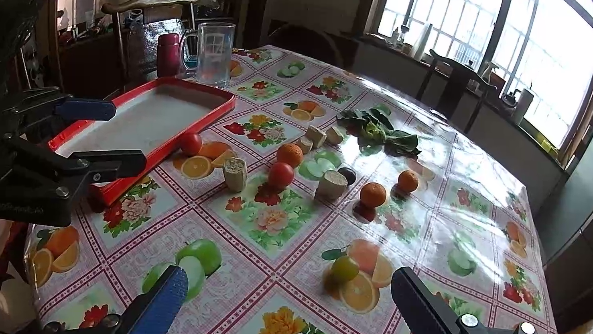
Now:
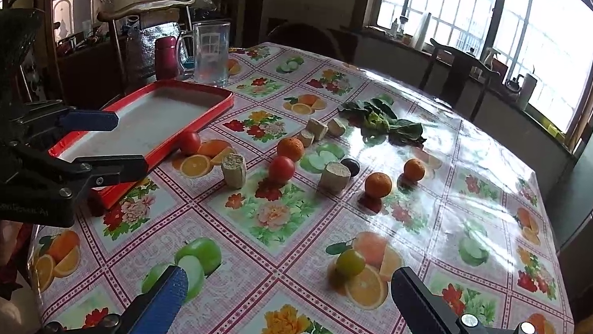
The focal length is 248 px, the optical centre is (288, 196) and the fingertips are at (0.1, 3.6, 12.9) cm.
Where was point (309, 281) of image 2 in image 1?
[305, 285]
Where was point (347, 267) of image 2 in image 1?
[342, 273]
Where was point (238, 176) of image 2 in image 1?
[239, 180]
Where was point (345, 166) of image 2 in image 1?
[342, 175]
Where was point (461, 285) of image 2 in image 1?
[449, 294]
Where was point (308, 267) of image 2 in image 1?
[304, 271]
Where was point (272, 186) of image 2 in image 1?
[271, 191]
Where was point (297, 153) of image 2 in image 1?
[296, 159]
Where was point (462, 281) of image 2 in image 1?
[449, 290]
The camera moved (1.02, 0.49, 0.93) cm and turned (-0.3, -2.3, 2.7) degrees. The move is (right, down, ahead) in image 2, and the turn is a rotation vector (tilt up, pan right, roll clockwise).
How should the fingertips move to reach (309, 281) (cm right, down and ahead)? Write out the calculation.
Same point in image 1: (305, 285)
Lens distortion: small
Without the rotation = (305, 285) rotated by (0.3, 2.3, -2.7) degrees = (319, 283)
Parallax in x = 319 − 309 = 10 px
Pixels from centre = 319 − 288 = 31 px
Depth = (focal length × move right − pixels from centre × move ahead) ÷ parallax = (248 × 1.02 − 31 × 0.93) ÷ 10 = (252.96 − 28.83) ÷ 10 = 224.13 ÷ 10 = 22.4 cm
Right of the camera ≈ 2.0 cm
Down from the camera ≈ 8.1 cm
From the fingertips = (right, down, depth) − fingertips = (2.0, 8.1, 22.4) − (0.1, 3.6, 12.9) = (1.9, 4.5, 9.5) cm
If I closed now, would that point be between the fingertips? no
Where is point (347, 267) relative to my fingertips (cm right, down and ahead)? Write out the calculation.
Same point in image 1: (342, 273)
Lens distortion: small
Without the rotation = (342, 273) rotated by (0.3, 2.3, -2.7) degrees = (356, 269)
Parallax in x = 356 − 347 = 9 px, too small to triangulate
Estimated depth ≈ 21.4 cm
Right of the camera ≈ 5.4 cm
Down from the camera ≈ 6.5 cm
From the fingertips = (right, down, depth) − fingertips = (5.4, 6.5, 21.4) − (0.1, 3.6, 12.9) = (5.3, 2.9, 8.5) cm
If I closed now, would that point be between the fingertips? no
